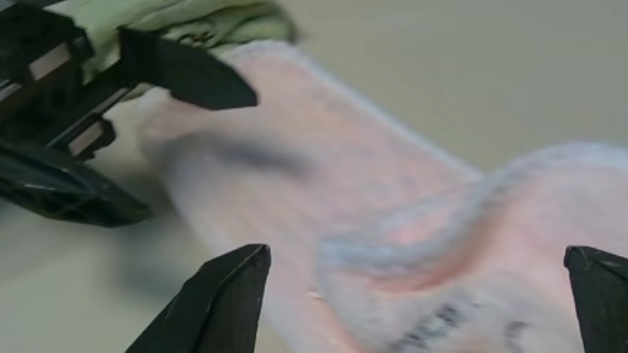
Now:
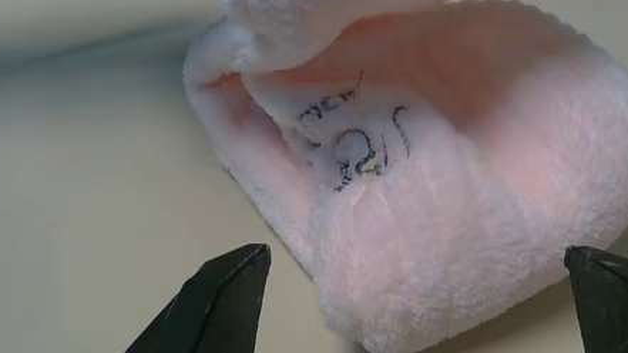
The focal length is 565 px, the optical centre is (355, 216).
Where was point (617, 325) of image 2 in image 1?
on the gripper
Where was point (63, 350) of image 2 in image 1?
out of view
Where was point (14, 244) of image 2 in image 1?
out of view
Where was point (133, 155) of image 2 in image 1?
out of view
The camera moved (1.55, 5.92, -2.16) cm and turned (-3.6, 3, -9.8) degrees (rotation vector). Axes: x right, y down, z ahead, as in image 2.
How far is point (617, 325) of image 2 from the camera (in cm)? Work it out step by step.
In image 1: it moves with the camera, so can't triangulate
Estimated depth ≈ 9.8 cm
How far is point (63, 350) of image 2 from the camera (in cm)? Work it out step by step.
In image 1: out of view, so can't triangulate
Estimated depth ≈ 18.4 cm
